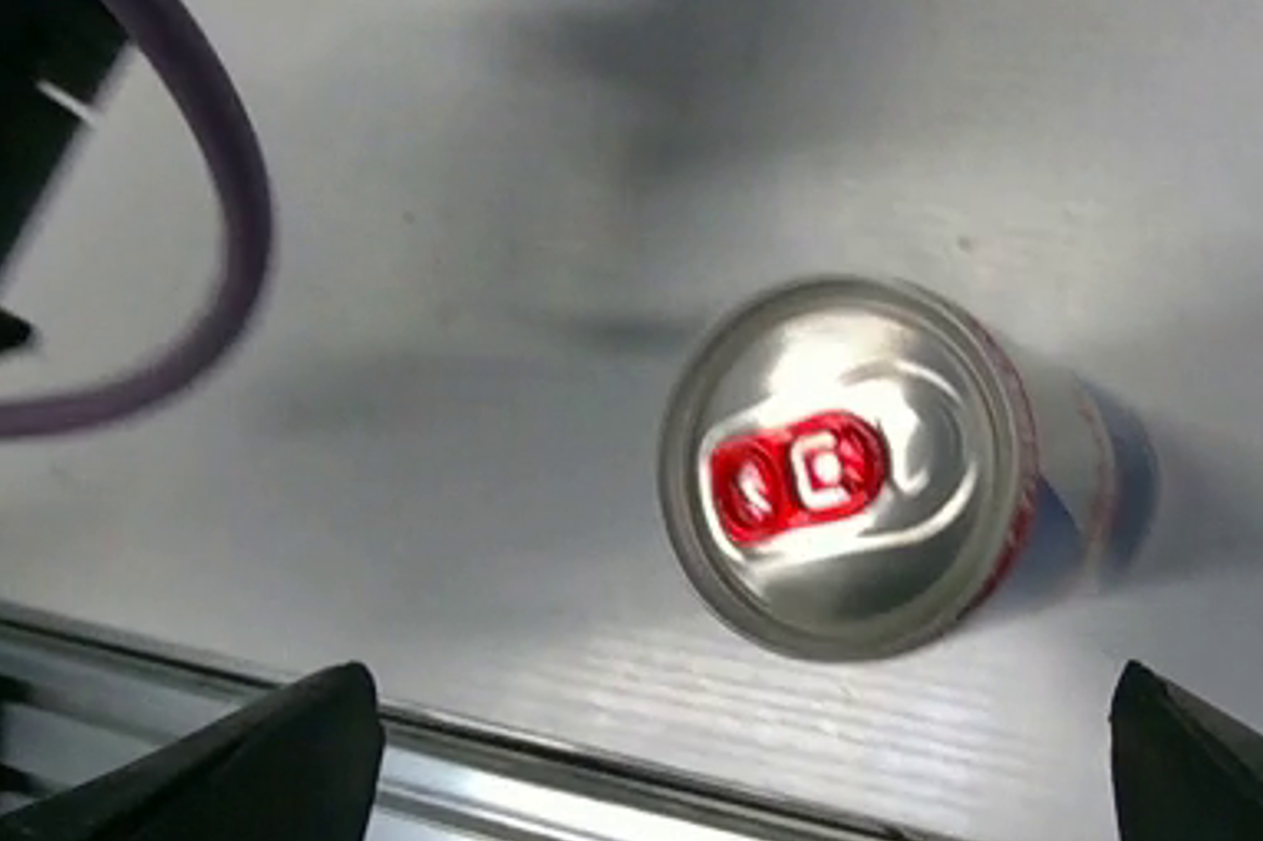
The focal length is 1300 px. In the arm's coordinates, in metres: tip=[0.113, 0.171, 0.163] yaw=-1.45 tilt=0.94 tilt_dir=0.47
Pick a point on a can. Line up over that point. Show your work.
Can: at (878, 473)
Spot straight below the gripper: (842, 682)
Error right in the picture ≈ 0.006 m
Error up in the picture ≈ 0.028 m
Picture right, in the arm's axes = (cos(yaw), sin(yaw)) = (cos(-1.45), sin(-1.45)) = (0.121, -0.993)
Picture up, in the arm's axes = (-sin(yaw), cos(yaw)) = (0.993, 0.121)
Move = error right × picture right + error up × picture up = 0.006 × (0.121, -0.993) + 0.028 × (0.993, 0.121) = (0.029, -0.003) m
Goal = tip + move = (0.113, 0.171) + (0.029, -0.003) = (0.142, 0.168) m
Length of the move = √(0.029² + (-0.003)²) = 0.029 m
Lined up before the move (within 0.02 m)? 0.029 ≥ 0.02, so no
